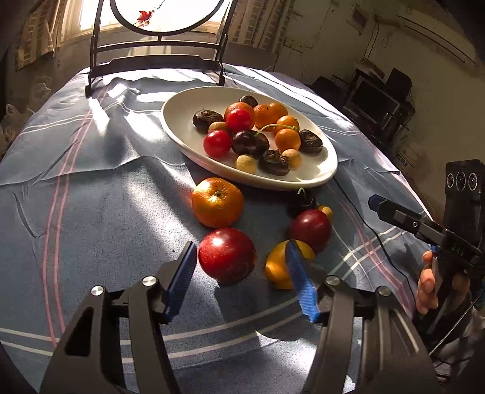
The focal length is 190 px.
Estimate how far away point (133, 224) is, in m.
0.137
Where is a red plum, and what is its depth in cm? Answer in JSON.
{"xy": [225, 255], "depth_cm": 10.9}
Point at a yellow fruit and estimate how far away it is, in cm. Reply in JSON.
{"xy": [277, 267], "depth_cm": 12.0}
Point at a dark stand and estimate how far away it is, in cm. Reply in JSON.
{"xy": [157, 61], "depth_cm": 34.8}
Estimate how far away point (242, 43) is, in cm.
77.4
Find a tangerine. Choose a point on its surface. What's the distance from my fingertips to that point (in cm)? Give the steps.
Where the fingertips would meet: pixel (240, 247), depth ≈ 13.1 cm
Tangerine: pixel (217, 202), depth ≈ 14.1 cm
Forward = object depth - fingertip depth = 14.1 - 13.1 = 1.0 cm
Right of the fingertips ≈ -1.7 cm
Down from the fingertips ≈ -3.2 cm
Distance = √(forward² + right² + down²) = √(1.0² + (-1.7)² + (-3.2)²) = 3.8 cm
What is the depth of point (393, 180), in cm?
35.5
